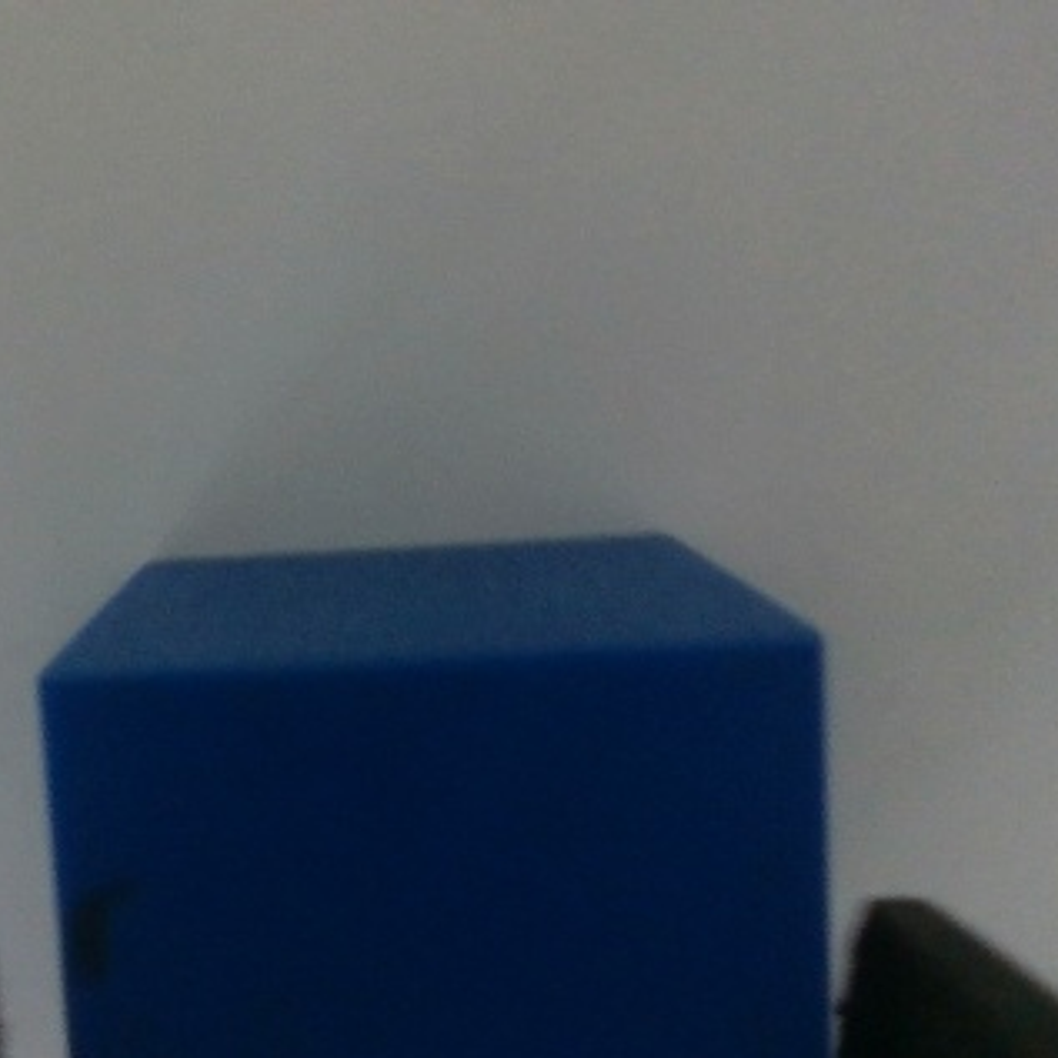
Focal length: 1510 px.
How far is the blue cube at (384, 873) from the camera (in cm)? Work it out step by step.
Real size ≈ 5.7 cm
Endpoints: (54, 879), (825, 867)
Size in the image = √((825 − 54)² + (879 − 867)²) = 771 px
Depth = focal length × real size / size in the image = 1510 × 5.7 / 771 = 11.2 cm
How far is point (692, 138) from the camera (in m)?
0.154
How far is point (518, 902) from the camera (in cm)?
10.9
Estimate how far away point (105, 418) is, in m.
0.161
